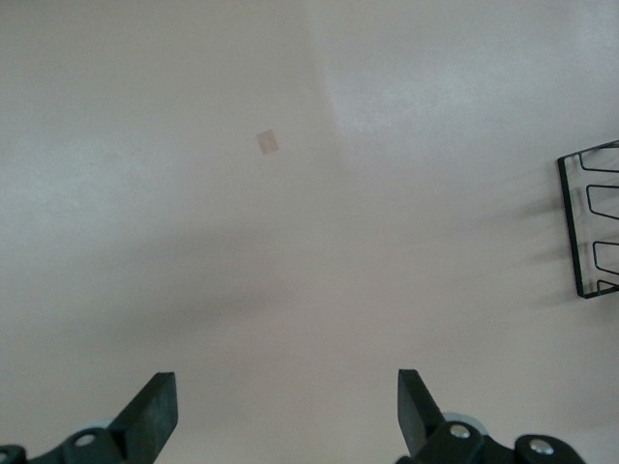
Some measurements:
Operator: does the surface at [537, 100] sit further than 50 inches away from the lens
Robot: nope
Operator: Depth reading at the surface at [474, 272]? I need it in inches.
Robot: 22.7 inches
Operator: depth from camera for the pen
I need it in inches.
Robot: The camera can't see the pen from here.
Operator: Point to the holder, then give the depth in inches.
Robot: [592, 224], 22.2 inches
